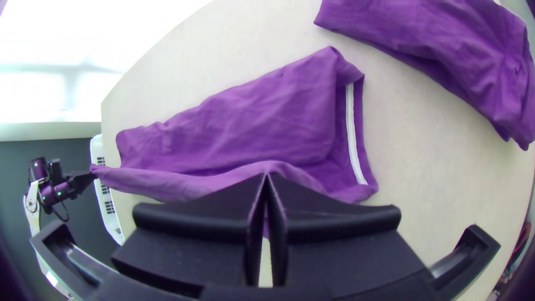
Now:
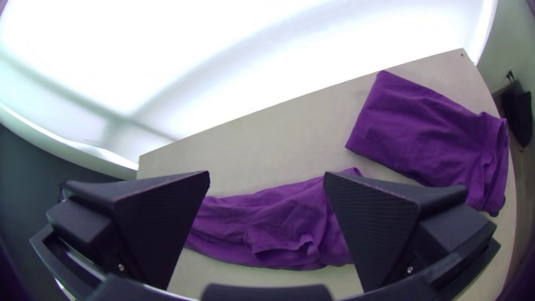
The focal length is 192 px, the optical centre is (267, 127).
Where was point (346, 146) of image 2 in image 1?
[316, 22]
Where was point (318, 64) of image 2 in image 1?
out of view
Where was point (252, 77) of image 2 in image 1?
out of view
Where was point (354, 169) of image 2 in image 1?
[331, 48]
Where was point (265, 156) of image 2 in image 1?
[211, 56]
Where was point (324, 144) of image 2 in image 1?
[285, 25]
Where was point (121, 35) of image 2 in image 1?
out of view
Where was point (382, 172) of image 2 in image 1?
[374, 57]
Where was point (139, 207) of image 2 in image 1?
on the gripper
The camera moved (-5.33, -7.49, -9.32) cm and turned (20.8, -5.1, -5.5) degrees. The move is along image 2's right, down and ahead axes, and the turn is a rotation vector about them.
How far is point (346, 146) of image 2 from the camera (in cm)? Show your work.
In image 1: (316, 22)
Lens distortion: too large to triangulate
Estimated depth: about 31.6 cm
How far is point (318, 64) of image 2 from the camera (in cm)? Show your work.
In image 1: out of view, so can't triangulate
Estimated depth: about 45.3 cm
